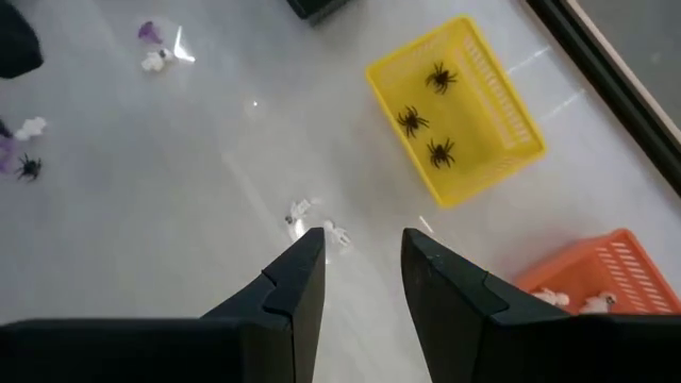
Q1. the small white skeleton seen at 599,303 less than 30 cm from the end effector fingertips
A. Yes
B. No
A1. B.

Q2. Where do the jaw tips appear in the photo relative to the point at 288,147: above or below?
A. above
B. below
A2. B.

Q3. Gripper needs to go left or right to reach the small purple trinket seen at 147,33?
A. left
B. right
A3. A.

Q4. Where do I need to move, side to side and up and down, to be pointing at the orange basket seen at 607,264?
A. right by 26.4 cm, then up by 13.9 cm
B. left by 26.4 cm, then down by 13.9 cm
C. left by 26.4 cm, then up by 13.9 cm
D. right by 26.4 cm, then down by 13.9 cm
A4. D.

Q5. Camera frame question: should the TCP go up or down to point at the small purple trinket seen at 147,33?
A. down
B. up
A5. B.

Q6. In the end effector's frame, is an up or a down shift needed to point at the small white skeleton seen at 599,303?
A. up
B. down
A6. B.

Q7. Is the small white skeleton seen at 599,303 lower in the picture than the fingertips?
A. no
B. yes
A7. B.

